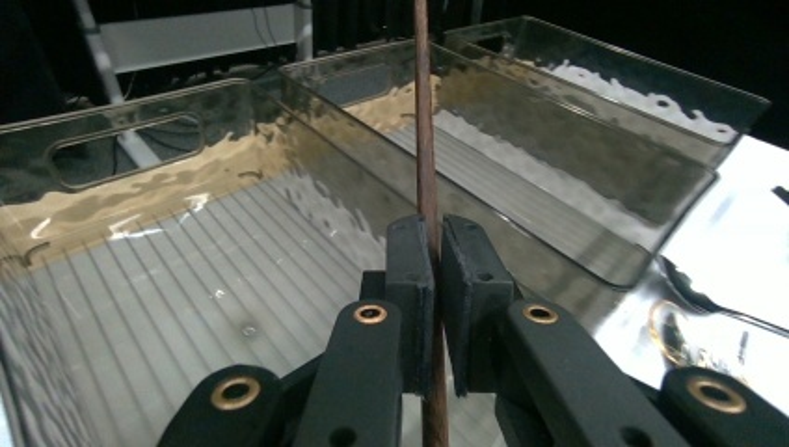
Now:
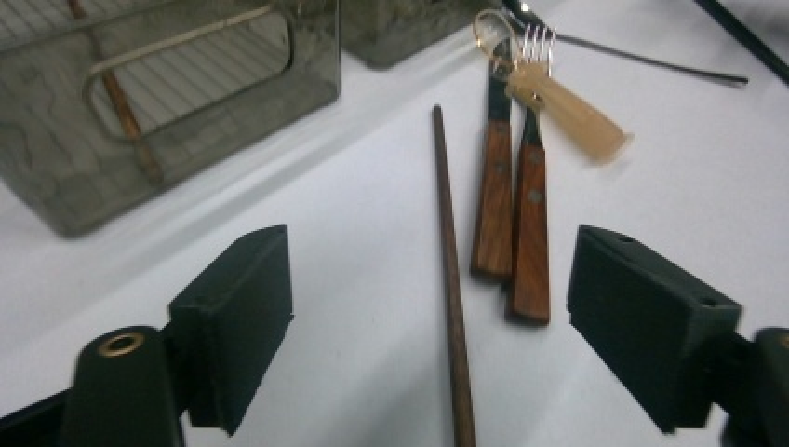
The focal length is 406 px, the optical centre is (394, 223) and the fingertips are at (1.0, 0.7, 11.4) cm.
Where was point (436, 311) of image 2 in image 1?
out of view
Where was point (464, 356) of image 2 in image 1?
out of view
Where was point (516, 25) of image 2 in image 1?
[681, 302]
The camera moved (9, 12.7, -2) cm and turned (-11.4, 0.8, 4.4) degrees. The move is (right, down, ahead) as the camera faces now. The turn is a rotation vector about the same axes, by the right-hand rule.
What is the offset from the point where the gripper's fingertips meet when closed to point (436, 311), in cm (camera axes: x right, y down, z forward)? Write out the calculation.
Same point in image 1: out of view, so can't triangulate
Depth ≈ 15.9 cm
Right of the camera = (x - centre x) * depth / focal length = (436 - 394) * 15.9 / 406 = 1.6 cm
Down from the camera = (y - centre y) * depth / focal length = (311 - 223) * 15.9 / 406 = 3.4 cm
From the fingertips = (right, down, depth) - fingertips = (1.6, 3.4, 15.9) - (1.0, 0.7, 11.4) = (0.6, 2.7, 4.5) cm
Is that point where the fingertips would close? no
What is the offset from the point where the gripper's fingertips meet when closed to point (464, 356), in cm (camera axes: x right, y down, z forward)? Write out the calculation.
Same point in image 1: out of view, so can't triangulate
Depth ≈ 14.7 cm
Right of the camera = (x - centre x) * depth / focal length = (464 - 394) * 14.7 / 406 = 2.5 cm
Down from the camera = (y - centre y) * depth / focal length = (356 - 223) * 14.7 / 406 = 4.8 cm
From the fingertips = (right, down, depth) - fingertips = (2.5, 4.8, 14.7) - (1.0, 0.7, 11.4) = (1.5, 4.1, 3.3) cm
Is that point where the fingertips would close? no
